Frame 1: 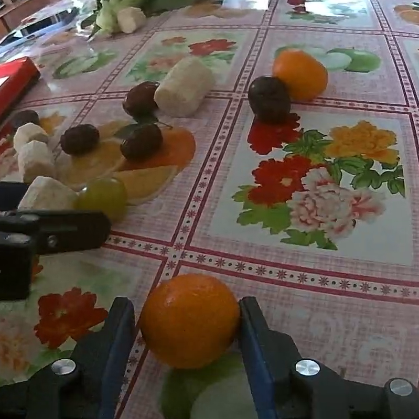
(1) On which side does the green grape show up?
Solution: left
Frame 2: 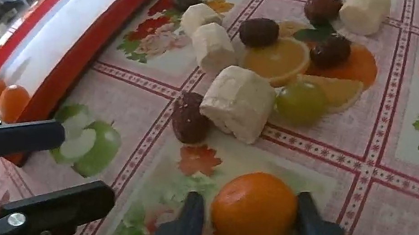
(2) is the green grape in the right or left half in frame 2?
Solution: right
